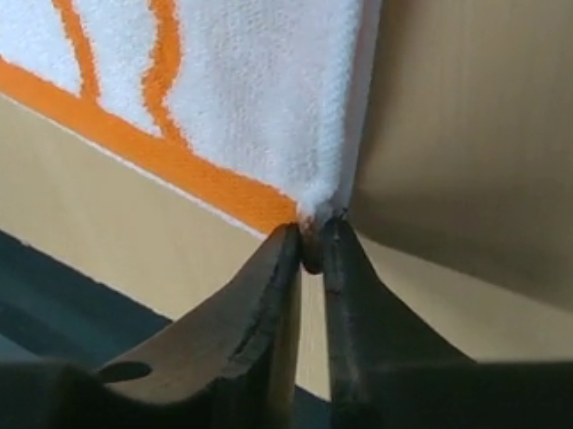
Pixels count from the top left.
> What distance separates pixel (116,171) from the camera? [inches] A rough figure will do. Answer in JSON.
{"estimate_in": 8}
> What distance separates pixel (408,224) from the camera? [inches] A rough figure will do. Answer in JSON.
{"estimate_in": 6}
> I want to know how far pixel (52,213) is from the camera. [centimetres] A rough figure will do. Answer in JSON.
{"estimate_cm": 26}
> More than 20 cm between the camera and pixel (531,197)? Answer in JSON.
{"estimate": false}
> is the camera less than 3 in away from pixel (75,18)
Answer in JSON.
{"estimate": false}
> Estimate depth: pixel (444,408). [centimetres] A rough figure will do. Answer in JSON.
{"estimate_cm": 3}
